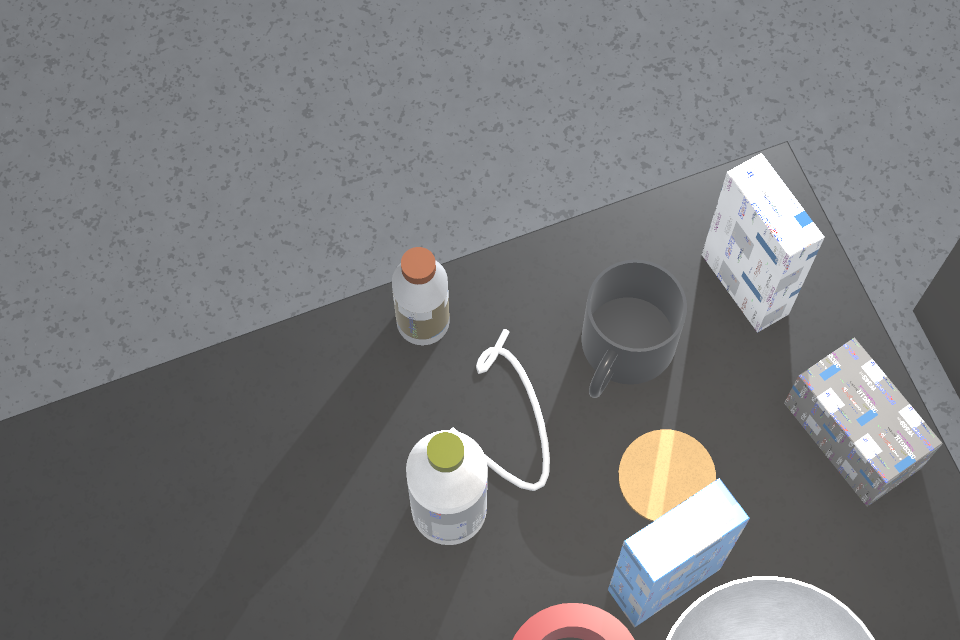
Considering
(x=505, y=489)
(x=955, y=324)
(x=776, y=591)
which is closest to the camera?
(x=776, y=591)

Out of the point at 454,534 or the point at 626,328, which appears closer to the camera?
the point at 454,534

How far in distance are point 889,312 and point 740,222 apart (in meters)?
1.02

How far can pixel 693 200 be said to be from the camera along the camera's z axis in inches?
62.24

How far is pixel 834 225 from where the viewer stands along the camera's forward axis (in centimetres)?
242.9

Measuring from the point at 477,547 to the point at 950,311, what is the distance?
1.05m

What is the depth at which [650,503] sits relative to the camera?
4.801 ft

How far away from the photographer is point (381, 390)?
1508 millimetres

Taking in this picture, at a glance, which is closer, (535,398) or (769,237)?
(769,237)

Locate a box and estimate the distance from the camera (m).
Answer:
(676, 552), 1.274 m

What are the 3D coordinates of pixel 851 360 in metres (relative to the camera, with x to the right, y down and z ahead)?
(0.326, 0.036, 1.439)

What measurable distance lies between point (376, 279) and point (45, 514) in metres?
0.99

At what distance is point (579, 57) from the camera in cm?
253.7

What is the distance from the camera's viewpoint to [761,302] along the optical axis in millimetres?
1480

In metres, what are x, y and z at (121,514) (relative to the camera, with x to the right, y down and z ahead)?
(-0.320, 0.174, 1.463)

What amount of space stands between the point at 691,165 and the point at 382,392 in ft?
3.56

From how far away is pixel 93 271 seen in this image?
7.874 ft

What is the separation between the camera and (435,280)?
142.8 centimetres
